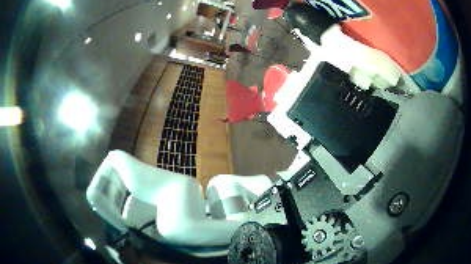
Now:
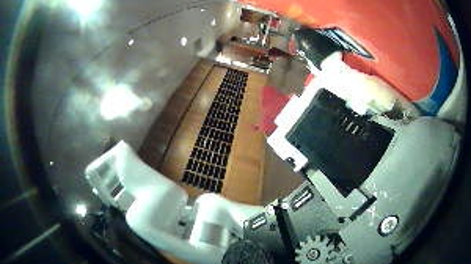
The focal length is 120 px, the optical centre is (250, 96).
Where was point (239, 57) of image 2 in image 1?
[194, 52]
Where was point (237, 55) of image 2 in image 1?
[192, 51]
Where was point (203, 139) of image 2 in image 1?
[166, 141]
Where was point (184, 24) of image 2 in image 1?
[139, 18]
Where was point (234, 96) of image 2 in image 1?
[192, 93]
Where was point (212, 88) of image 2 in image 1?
[169, 87]
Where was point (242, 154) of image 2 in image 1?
[209, 152]
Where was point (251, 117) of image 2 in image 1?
[212, 113]
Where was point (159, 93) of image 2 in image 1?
[114, 97]
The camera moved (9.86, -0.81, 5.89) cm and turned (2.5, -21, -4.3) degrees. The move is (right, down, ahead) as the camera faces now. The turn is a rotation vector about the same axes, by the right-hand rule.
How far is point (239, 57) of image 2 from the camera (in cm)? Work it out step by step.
Same point in image 1: (194, 52)
Lens distortion: small
Corrected for the turn = (194, 52) rotated by (-2.5, 21, 4.3) degrees = (245, 59)
Disparity in x = 245 - 239 = 6 px, too small to triangulate
Estimated depth ≈ 489.4 cm
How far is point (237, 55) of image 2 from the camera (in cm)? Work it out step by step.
Same point in image 1: (192, 51)
Lens distortion: too large to triangulate
Estimated depth ≈ 489.8 cm
